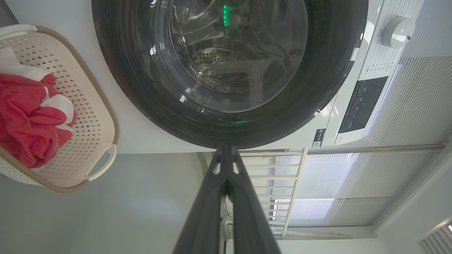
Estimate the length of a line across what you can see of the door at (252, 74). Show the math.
Physical size ≈ 46.4 cm
Opposite edges: (112, 74), (346, 74)
Size in the image = 346 - 112 = 234 px
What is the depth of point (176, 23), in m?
0.35
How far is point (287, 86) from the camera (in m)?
0.36
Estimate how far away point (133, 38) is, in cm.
31.6
